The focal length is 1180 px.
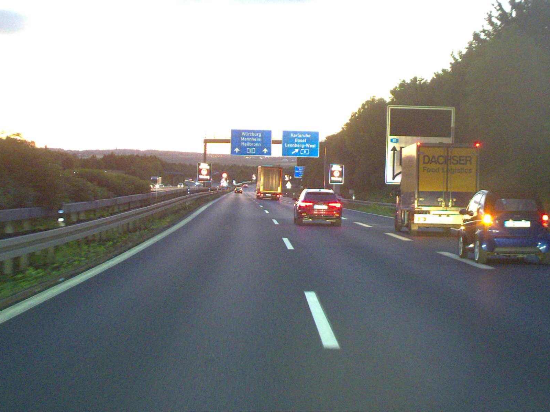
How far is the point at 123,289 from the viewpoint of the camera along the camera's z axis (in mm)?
17669

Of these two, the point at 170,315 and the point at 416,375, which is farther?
the point at 170,315

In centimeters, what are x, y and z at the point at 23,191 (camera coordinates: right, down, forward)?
(-433, -25, 2025)

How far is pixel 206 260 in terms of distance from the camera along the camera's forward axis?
24.8 meters

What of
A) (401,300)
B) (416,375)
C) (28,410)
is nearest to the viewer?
(28,410)

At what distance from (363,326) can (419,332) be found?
2.70 ft

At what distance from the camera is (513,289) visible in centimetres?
1832

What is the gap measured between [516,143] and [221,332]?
64.6 metres

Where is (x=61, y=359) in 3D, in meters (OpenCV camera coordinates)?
(-1.92, 1.38, 10.61)

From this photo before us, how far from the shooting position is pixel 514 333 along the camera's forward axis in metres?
12.7

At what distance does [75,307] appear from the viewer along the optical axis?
49.2 ft

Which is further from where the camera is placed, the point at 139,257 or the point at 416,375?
the point at 139,257

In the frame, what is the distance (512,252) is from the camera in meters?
23.0

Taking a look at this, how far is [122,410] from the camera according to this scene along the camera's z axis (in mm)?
8157

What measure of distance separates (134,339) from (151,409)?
3801mm

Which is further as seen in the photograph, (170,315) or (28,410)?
(170,315)

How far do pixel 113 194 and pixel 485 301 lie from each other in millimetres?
16525

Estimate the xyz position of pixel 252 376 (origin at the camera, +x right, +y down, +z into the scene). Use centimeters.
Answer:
(-18, 138, 958)

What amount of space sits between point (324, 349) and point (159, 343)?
5.49 feet

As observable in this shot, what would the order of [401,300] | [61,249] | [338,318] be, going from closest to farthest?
[338,318]
[401,300]
[61,249]

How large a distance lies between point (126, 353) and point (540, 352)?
3.86 m

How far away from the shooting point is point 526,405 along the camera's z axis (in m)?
8.37

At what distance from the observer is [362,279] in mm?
20101
